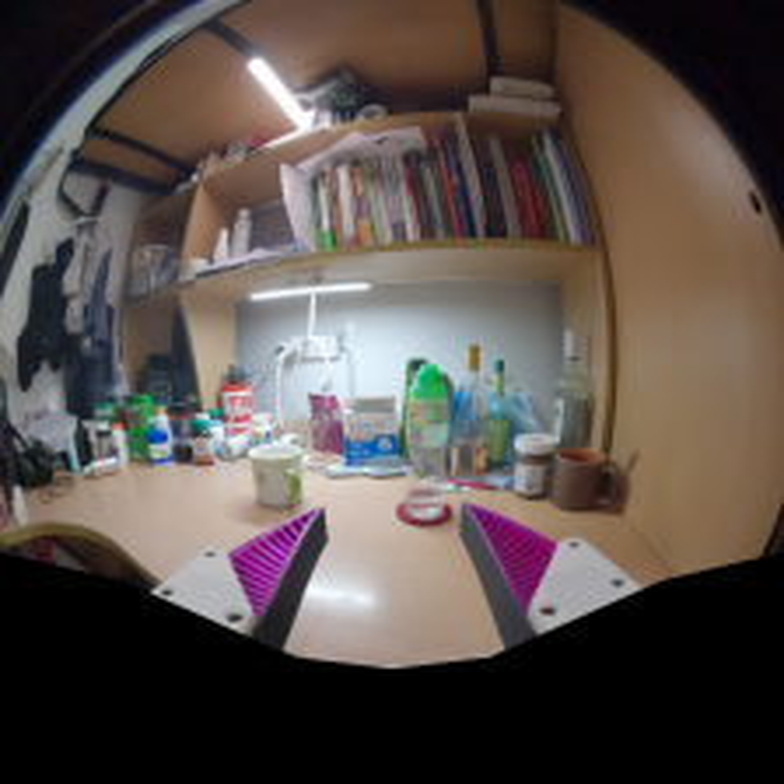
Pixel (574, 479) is 5.8 cm above the table.
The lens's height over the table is 24.4 cm.
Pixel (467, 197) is 56.5 cm above the table.
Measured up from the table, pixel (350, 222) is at 53.3 cm.
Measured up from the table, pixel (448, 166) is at 64.6 cm.
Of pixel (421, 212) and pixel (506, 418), pixel (421, 212) is higher.
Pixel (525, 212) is 55.3 cm above the table.
